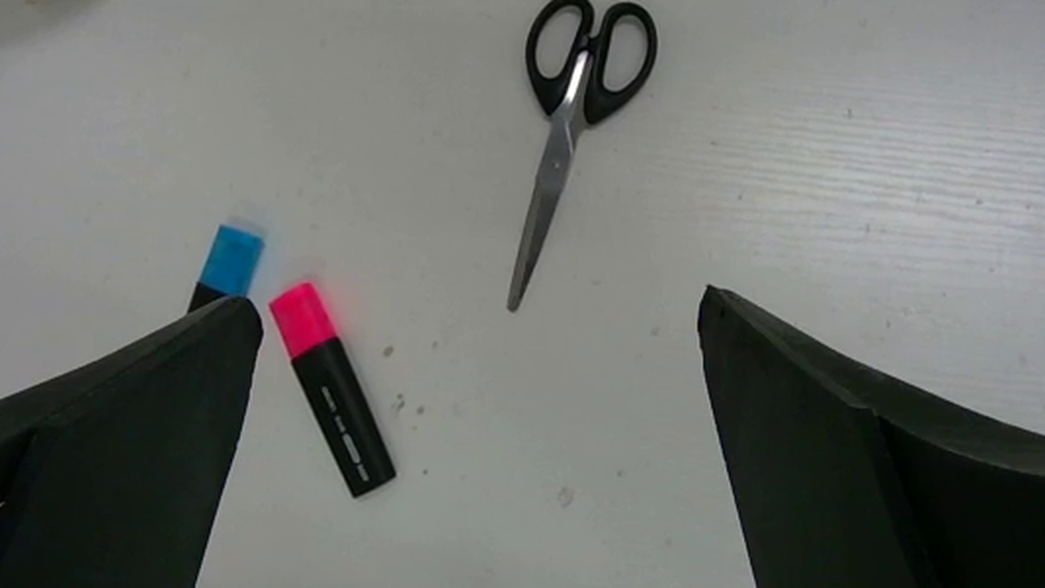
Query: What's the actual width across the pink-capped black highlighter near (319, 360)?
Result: about 2.5 cm
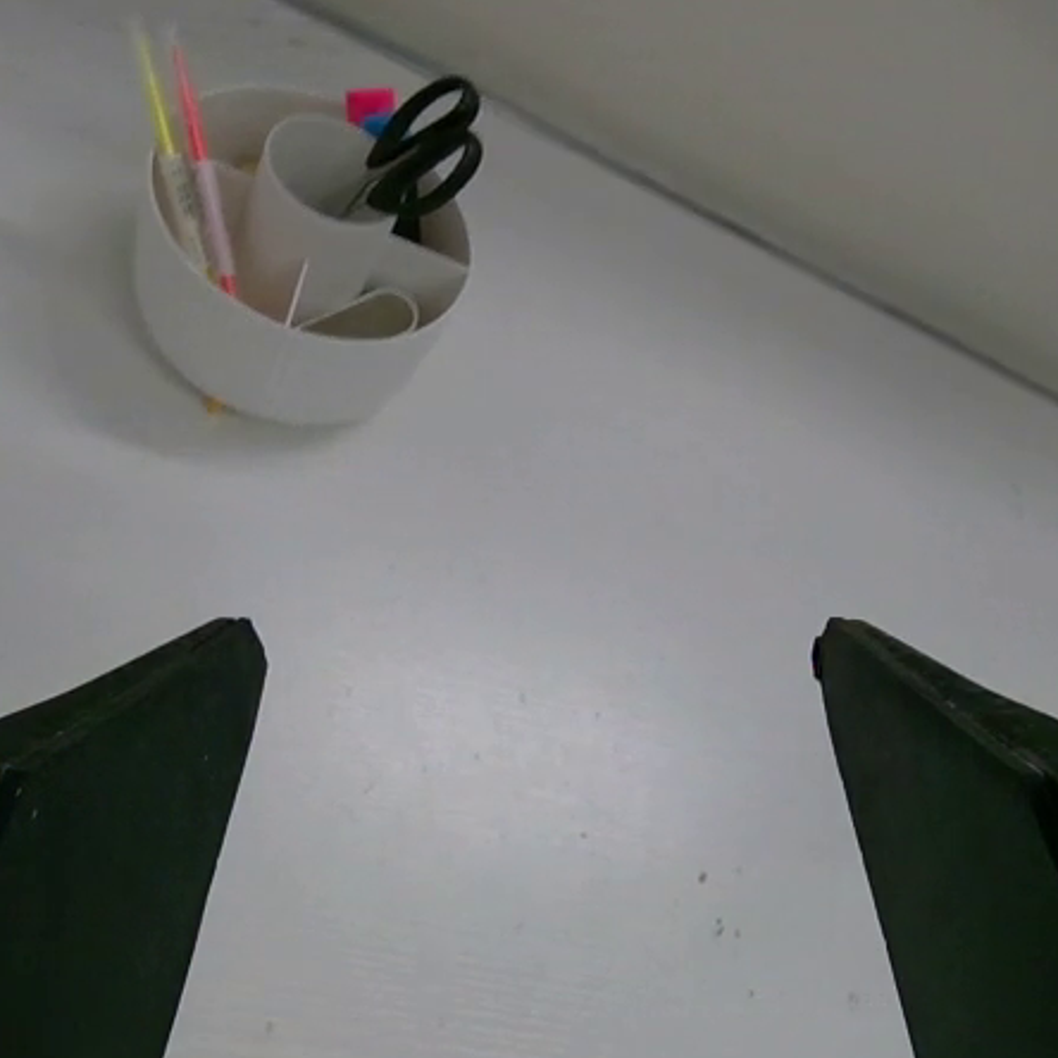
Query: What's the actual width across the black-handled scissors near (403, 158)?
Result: about 4.3 cm
